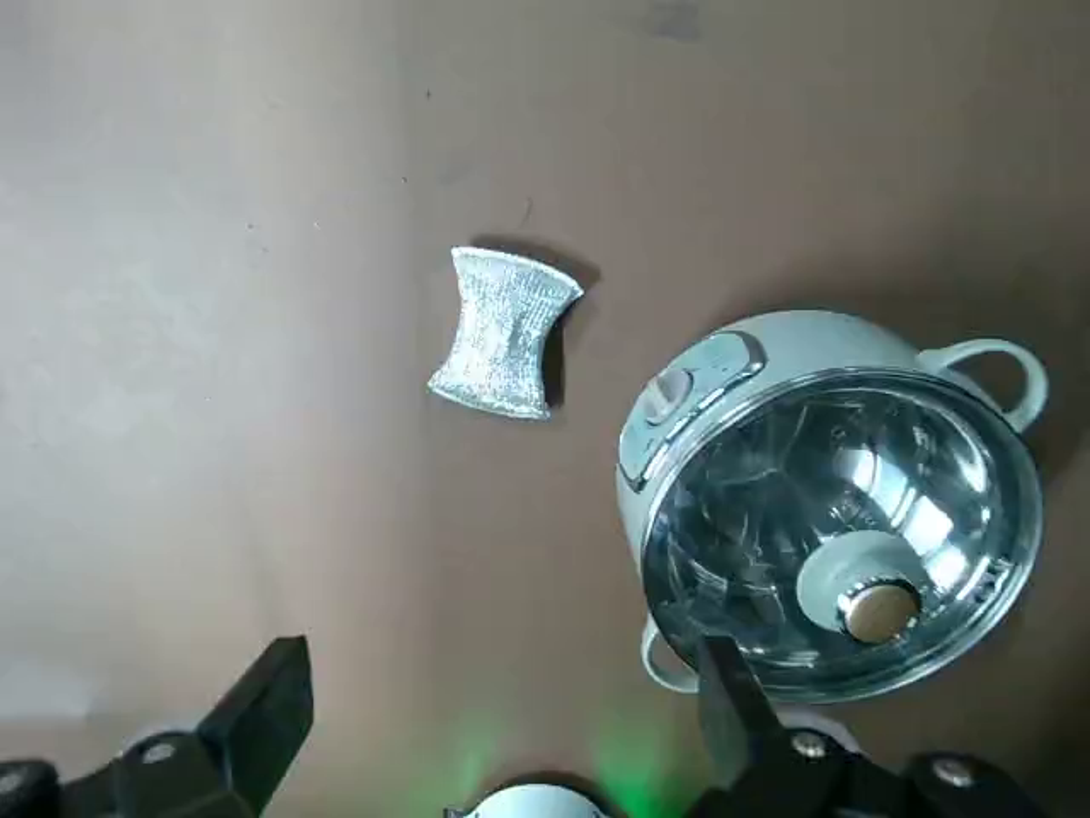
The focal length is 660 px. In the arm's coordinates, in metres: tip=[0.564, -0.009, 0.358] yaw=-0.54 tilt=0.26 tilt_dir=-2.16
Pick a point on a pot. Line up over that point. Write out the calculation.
Pot: at (830, 498)
Spot straight below the gripper: (542, 316)
Gap right in the image ≈ 0.213 m
Gap up in the image ≈ -0.132 m
Image right, in the arm's axes = (cos(yaw), sin(yaw)) = (cos(-0.54), sin(-0.54)) = (0.858, -0.514)
Image up, in the arm's axes = (-sin(yaw), cos(yaw)) = (0.514, 0.858)
Move = gap right * image right + gap up * image up = 0.213 * (0.858, -0.514) + (-0.132) * (0.514, 0.858) = (0.115, -0.223) m
Goal = tip + move = (0.564, -0.009) + (0.115, -0.223) = (0.679, -0.232) m
Distance to move = sqrt(0.115^2 + (-0.223)^2) = 0.251 m
Lined up to begin with (within 0.02 m)? 0.251 >= 0.02, so no
